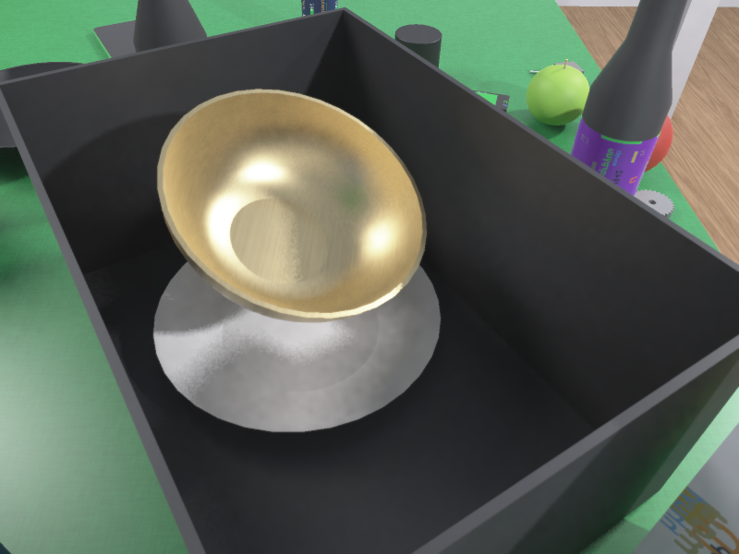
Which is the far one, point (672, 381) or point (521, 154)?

point (521, 154)

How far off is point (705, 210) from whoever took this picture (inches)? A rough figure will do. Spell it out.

eighty-two inches

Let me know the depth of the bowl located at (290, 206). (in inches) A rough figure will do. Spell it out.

seventeen inches

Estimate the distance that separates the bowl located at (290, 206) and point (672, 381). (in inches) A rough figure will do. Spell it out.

eleven inches

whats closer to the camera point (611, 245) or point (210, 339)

point (611, 245)

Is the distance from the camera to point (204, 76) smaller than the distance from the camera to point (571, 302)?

no

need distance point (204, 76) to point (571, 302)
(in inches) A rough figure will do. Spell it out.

twelve inches

